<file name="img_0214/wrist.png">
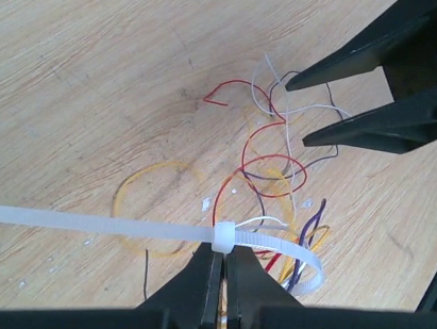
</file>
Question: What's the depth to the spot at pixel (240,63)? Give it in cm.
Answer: 51.3 centimeters

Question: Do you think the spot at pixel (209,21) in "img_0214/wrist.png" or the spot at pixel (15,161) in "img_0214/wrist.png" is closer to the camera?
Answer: The spot at pixel (15,161) in "img_0214/wrist.png"

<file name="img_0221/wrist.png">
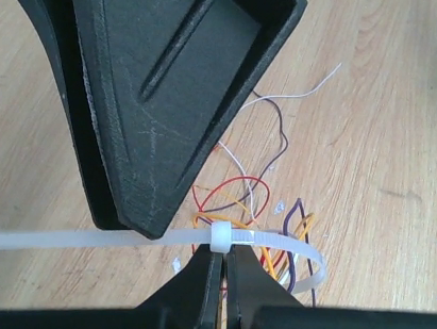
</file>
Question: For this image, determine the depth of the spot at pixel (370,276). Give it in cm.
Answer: 37.4 centimeters

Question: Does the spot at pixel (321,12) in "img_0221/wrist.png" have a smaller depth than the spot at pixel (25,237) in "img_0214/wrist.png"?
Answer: No

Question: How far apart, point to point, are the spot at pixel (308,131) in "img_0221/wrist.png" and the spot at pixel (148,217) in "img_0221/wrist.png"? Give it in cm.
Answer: 37.8 centimeters

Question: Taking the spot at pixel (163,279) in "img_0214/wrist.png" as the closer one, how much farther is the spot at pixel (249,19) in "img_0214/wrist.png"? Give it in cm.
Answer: 16.8 centimeters

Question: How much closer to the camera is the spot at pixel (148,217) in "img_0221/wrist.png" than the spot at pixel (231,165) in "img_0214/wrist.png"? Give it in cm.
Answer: 34.2 centimeters

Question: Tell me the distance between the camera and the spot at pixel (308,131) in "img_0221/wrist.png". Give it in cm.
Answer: 46.4 centimeters

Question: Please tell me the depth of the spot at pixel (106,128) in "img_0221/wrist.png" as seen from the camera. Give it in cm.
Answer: 10.8 centimeters

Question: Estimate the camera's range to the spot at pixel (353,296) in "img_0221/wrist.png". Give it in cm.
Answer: 36.4 centimeters

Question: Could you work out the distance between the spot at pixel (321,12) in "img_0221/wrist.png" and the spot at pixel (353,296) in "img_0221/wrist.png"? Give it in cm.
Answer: 37.8 centimeters

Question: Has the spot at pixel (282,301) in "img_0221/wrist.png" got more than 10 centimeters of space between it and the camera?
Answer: No

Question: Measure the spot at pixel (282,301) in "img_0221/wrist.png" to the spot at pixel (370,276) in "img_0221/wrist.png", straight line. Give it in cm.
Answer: 32.7 centimeters

